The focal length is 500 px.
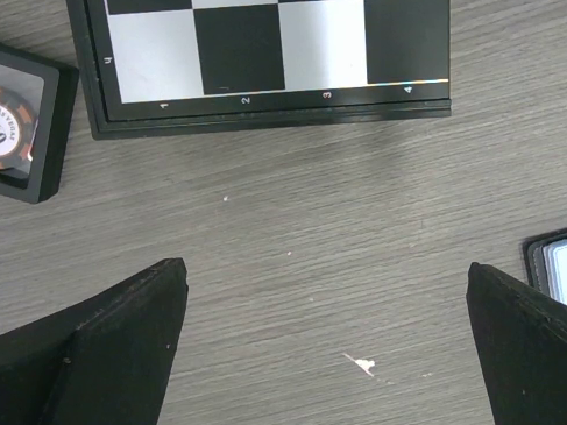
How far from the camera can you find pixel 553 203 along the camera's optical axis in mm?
260

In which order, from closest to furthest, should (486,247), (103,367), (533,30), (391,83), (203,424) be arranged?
(103,367) → (391,83) → (533,30) → (486,247) → (203,424)

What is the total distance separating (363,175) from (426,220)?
0.043 metres

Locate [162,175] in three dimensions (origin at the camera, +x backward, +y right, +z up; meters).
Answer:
(-0.274, -0.063, 0.020)

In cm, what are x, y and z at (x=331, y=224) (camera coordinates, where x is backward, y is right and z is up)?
(-27.4, 2.7, -0.6)

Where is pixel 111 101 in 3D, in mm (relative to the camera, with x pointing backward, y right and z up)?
(-227, -74, 48)

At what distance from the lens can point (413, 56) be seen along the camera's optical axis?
21.0cm

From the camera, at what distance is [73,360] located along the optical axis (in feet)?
0.290

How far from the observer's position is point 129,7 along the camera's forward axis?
214 millimetres

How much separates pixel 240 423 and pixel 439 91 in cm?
23.0

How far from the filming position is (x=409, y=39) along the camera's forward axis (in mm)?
208

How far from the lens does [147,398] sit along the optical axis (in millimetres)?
122

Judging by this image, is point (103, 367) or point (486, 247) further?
point (486, 247)

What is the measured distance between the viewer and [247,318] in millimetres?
294

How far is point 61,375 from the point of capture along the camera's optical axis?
0.085 metres

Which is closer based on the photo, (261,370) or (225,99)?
(225,99)

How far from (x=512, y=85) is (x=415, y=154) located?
6.0 centimetres

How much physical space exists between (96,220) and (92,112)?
0.076 m

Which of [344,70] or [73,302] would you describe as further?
[73,302]

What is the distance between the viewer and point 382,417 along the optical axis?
0.307 metres

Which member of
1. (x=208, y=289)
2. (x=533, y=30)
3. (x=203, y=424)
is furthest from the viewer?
(x=203, y=424)

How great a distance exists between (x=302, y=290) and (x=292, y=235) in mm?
33

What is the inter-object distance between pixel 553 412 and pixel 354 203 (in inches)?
7.38
